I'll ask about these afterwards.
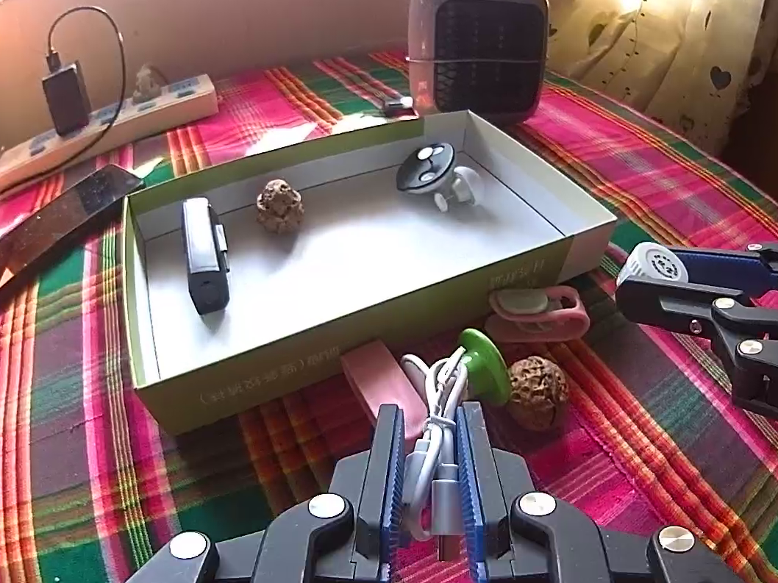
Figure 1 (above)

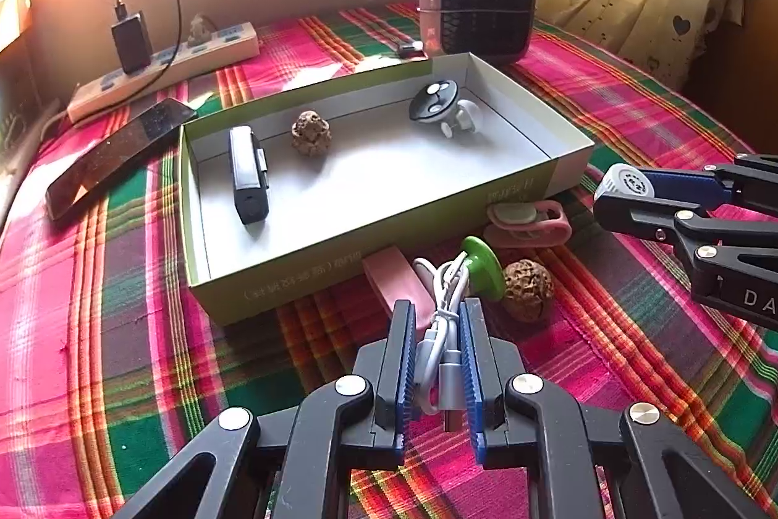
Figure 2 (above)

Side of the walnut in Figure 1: right.
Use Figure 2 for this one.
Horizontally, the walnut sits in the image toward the right.
